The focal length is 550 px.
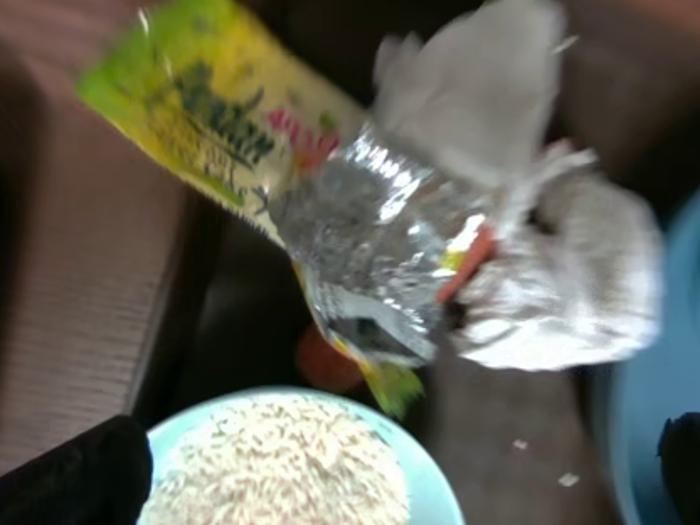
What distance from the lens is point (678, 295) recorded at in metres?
0.22

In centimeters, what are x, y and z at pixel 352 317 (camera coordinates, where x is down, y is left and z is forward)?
(1.5, -0.1, 15.2)

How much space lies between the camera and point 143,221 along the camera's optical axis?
0.650ft

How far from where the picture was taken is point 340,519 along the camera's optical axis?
0.643 ft

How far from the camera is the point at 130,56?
173mm

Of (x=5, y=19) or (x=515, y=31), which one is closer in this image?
(x=515, y=31)

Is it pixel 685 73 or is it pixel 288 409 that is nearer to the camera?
pixel 288 409

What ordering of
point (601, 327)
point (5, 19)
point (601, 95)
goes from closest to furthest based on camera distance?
point (601, 327) → point (5, 19) → point (601, 95)

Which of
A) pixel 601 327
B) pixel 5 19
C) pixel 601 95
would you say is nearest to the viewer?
pixel 601 327

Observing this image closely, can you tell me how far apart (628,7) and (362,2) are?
11.4 centimetres

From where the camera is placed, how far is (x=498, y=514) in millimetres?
221

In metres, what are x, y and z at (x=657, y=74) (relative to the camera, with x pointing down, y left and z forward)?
(-0.081, -0.132, 0.220)

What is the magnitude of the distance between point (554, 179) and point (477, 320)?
5.4cm

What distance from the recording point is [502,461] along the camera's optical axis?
22.0 centimetres

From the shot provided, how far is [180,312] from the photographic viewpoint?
0.20 m

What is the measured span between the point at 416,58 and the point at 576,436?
0.544 feet

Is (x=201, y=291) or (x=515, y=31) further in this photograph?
(x=201, y=291)

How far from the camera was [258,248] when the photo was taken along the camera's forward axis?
20.2 cm

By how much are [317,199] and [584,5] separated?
14.8 cm

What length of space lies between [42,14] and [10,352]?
4.49 inches

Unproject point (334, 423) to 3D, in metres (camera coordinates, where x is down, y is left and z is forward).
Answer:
(0.058, 0.005, 0.199)

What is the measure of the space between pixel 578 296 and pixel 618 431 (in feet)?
0.17

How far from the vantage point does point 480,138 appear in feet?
0.54
